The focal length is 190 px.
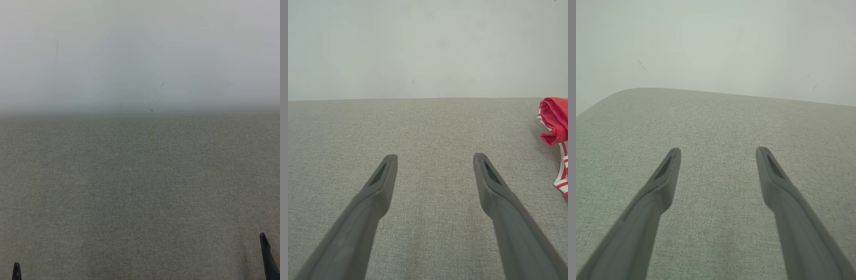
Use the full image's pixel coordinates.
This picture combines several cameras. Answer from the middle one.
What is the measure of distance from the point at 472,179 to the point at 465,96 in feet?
1.440

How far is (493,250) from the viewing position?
6.05 inches

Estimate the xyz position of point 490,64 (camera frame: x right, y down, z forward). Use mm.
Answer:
(180, -219, 553)

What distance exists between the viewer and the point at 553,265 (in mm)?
48

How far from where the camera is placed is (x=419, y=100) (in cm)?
43.9

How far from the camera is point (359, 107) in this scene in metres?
0.420

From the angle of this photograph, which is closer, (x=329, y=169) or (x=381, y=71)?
(x=329, y=169)

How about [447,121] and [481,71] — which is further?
[481,71]

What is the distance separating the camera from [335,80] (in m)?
0.644

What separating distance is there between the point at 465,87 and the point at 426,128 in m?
0.340

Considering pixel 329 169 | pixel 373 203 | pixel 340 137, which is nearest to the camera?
pixel 373 203

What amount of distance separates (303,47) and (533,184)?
0.715 meters

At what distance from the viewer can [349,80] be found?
25.16 inches

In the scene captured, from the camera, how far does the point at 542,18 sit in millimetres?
479

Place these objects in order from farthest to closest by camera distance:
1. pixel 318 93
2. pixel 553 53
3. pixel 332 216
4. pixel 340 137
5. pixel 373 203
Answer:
pixel 318 93 > pixel 553 53 > pixel 340 137 > pixel 332 216 > pixel 373 203

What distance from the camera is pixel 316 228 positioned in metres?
0.186

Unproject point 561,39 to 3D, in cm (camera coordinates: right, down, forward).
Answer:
(35.7, -27.1, 49.5)

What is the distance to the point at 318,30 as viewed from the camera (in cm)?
57.5

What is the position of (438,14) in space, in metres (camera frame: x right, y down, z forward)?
(0.028, -0.326, 0.512)

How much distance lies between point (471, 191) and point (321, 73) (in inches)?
25.21

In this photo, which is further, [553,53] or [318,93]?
[318,93]

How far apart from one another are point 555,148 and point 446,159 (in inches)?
6.06

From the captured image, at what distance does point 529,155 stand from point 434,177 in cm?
13.0
